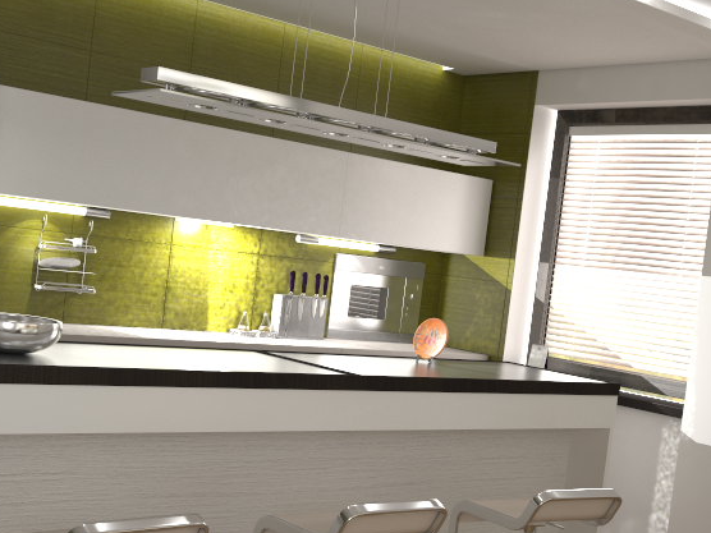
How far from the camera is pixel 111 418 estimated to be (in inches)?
132

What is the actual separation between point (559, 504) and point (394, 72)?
10.5 feet

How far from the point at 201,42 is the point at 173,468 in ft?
8.24

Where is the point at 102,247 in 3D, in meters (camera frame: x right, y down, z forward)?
(-1.17, -0.09, 5.28)

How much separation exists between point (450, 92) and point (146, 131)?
7.24 ft

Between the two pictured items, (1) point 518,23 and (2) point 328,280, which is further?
(2) point 328,280

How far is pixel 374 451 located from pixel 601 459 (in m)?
1.17

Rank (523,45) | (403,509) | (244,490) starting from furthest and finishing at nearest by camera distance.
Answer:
(523,45)
(244,490)
(403,509)

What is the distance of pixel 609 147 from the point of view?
6.07 metres

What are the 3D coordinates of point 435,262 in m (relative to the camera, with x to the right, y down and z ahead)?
(0.47, -0.02, 6.64)

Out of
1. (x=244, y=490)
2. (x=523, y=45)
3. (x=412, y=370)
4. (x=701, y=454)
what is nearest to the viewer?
(x=244, y=490)

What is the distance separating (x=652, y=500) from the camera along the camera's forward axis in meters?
5.43

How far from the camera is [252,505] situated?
395cm

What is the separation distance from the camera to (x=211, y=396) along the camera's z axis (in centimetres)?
356

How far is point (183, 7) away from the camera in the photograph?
5.45m

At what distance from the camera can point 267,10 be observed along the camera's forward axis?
5.49 metres

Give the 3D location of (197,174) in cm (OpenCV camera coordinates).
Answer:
(-72, -42, 518)

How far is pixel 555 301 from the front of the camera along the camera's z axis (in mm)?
6249

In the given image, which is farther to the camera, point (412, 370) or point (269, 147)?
point (269, 147)

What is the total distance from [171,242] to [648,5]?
8.02 feet

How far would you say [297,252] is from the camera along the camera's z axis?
236 inches

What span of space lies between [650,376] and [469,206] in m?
1.37

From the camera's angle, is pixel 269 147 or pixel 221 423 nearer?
pixel 221 423
